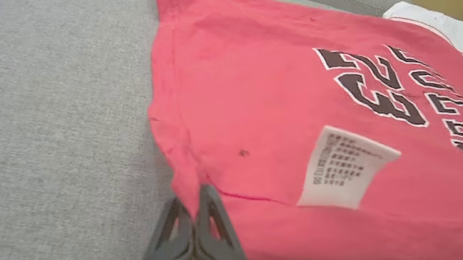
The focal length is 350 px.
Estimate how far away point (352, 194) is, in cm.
12.7
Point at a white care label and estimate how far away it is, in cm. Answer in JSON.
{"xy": [345, 167], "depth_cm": 12.1}
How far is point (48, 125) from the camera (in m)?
0.200
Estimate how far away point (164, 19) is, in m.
0.278
